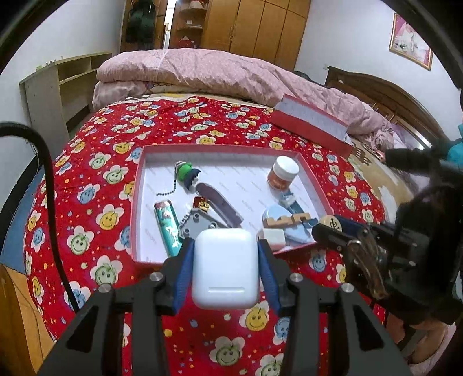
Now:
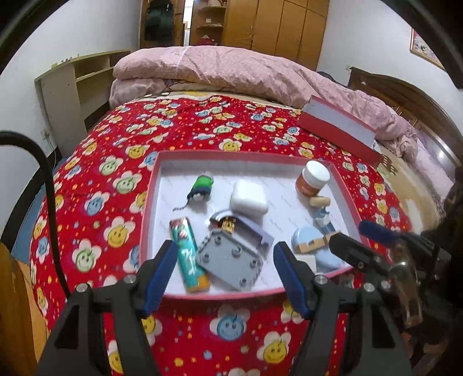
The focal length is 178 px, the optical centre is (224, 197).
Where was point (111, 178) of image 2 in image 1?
[101, 171]
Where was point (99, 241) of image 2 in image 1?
[92, 226]
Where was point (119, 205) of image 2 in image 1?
[109, 194]
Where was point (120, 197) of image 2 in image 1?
[110, 187]
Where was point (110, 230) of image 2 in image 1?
[102, 216]
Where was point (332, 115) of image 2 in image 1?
[304, 112]
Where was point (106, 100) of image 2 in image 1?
[87, 103]
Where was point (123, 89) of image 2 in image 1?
[105, 92]
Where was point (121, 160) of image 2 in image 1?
[108, 155]
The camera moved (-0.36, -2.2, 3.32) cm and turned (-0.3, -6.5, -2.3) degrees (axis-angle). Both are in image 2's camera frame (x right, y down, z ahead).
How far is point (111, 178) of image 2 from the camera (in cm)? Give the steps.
Same point in image 1: (101, 171)
Lens distortion: too large to triangulate
Depth ≈ 22.2 cm
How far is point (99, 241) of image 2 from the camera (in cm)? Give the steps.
Same point in image 1: (92, 226)
Lens distortion: too large to triangulate
Depth ≈ 16.9 cm
